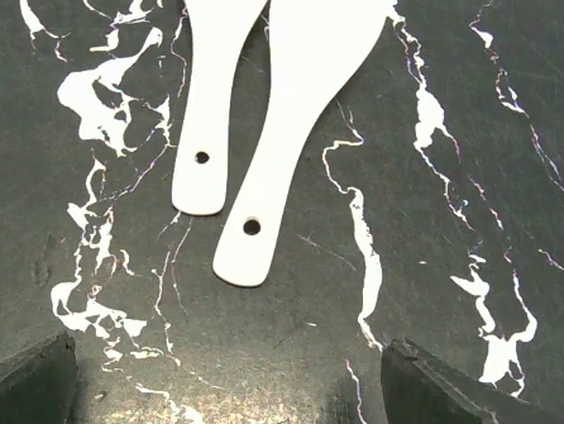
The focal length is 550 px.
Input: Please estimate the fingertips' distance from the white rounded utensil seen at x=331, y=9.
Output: Looks like 14.6 cm.
